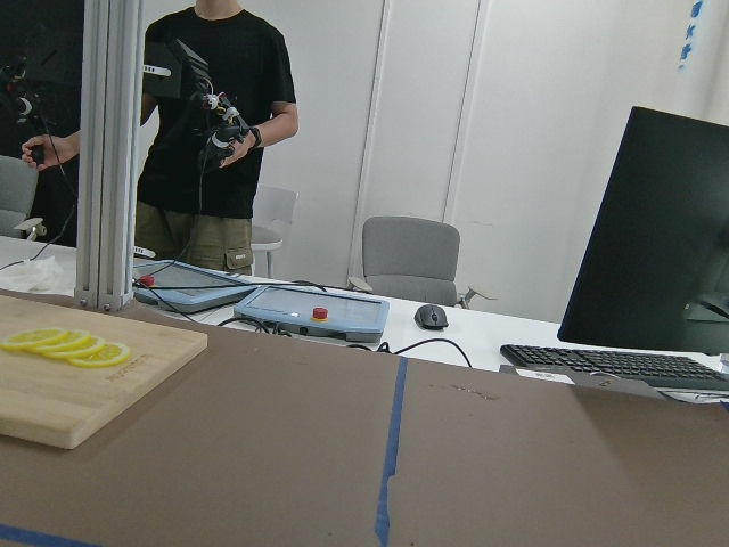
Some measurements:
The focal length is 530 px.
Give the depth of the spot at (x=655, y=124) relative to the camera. 641 millimetres
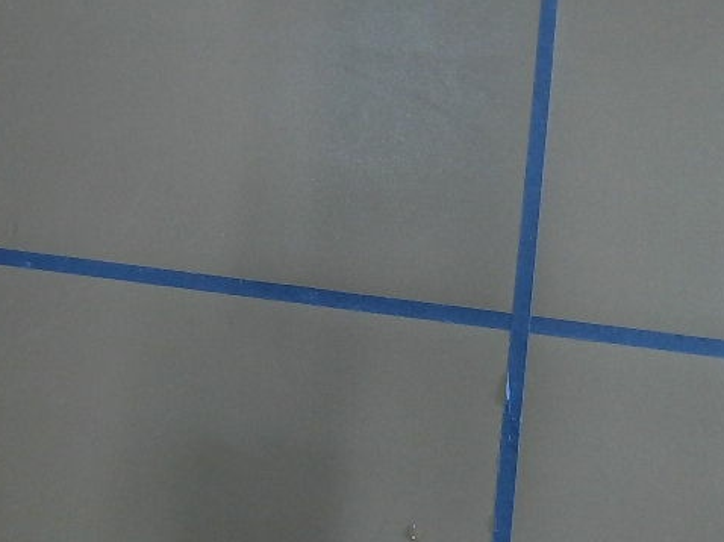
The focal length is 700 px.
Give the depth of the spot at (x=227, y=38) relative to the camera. 437 millimetres
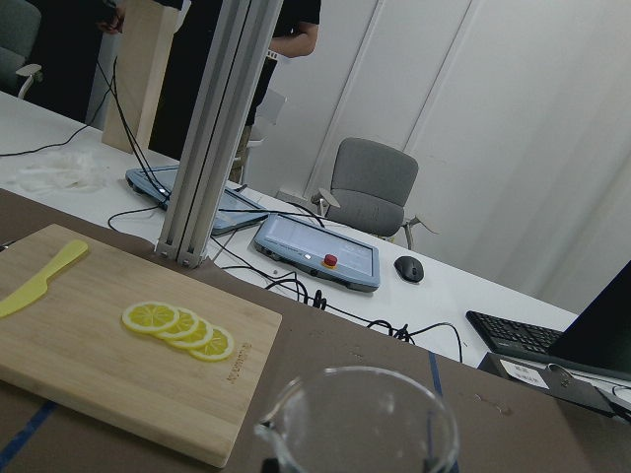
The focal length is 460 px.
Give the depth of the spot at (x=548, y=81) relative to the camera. 2301 millimetres
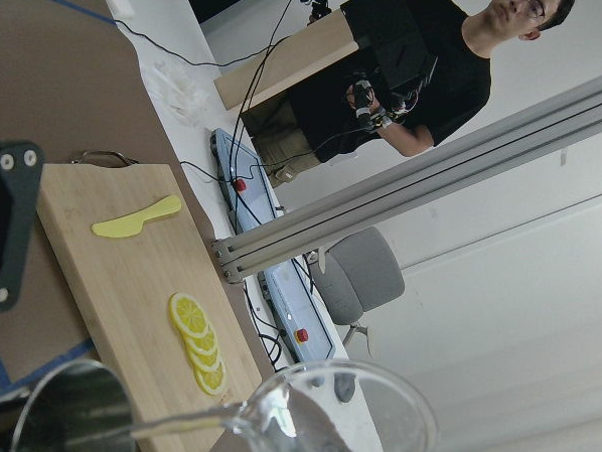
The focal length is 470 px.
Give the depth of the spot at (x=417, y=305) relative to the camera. 2604 millimetres
